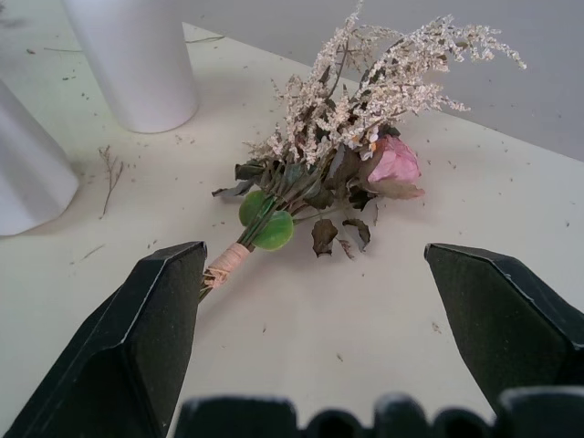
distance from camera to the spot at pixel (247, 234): 21 centimeters.
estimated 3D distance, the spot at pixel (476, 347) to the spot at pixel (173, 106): 29 centimeters.
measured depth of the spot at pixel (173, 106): 31 centimeters.
